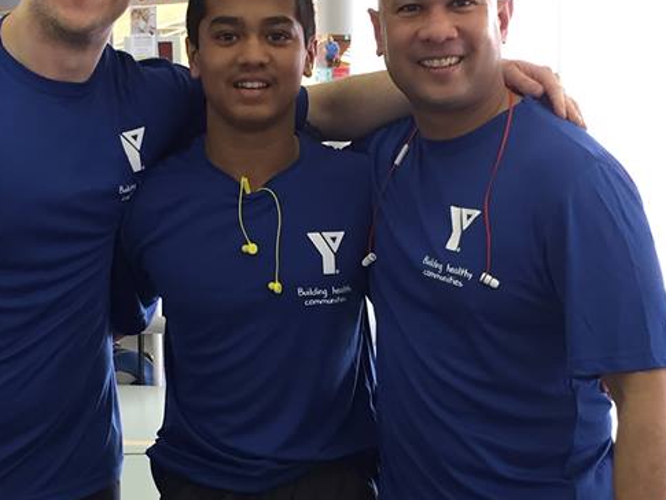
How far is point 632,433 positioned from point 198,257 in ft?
2.24

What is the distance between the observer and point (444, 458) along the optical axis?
1885mm

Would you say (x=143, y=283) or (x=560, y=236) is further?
(x=143, y=283)

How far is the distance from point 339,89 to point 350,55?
5.90m

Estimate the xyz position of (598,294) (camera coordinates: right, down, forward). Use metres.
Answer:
(0.34, 0.06, 1.73)

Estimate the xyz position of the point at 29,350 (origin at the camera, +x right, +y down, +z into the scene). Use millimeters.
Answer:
(-470, 156, 2024)

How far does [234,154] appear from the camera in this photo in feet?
6.79

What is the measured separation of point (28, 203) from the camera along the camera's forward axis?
1970 millimetres

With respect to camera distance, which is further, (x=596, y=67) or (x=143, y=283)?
(x=596, y=67)

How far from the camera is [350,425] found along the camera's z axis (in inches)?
81.5

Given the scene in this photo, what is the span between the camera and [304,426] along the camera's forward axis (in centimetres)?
202

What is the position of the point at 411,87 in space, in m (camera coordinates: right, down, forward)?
(0.11, -0.23, 1.89)

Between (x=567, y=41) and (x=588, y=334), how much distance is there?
6.87 m

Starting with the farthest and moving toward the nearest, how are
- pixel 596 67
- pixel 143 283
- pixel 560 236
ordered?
pixel 596 67 → pixel 143 283 → pixel 560 236

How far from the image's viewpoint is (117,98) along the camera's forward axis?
2109mm

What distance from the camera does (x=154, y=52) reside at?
881 centimetres

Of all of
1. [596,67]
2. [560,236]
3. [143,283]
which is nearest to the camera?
[560,236]

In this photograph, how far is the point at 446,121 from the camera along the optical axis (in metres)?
1.92

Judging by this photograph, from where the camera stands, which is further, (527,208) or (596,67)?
(596,67)

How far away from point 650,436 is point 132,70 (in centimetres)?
102

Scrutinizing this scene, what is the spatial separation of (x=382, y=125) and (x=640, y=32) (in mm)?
6469

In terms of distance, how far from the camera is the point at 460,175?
1892 millimetres

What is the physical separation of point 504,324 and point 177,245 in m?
0.52
